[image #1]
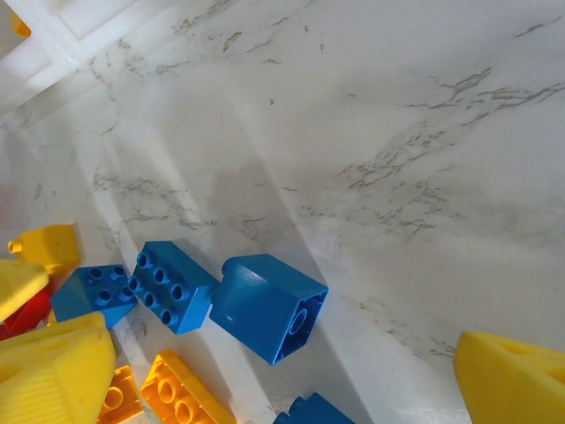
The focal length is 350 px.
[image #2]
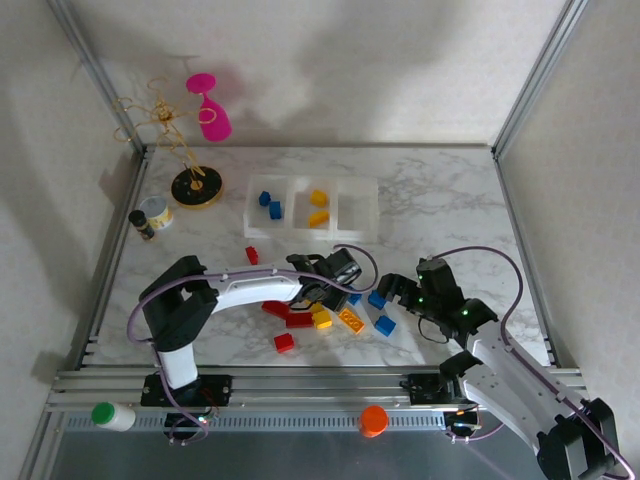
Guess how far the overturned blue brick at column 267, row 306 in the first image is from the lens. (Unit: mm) 145 millimetres.
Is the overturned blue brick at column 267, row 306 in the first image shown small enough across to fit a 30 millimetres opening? No.
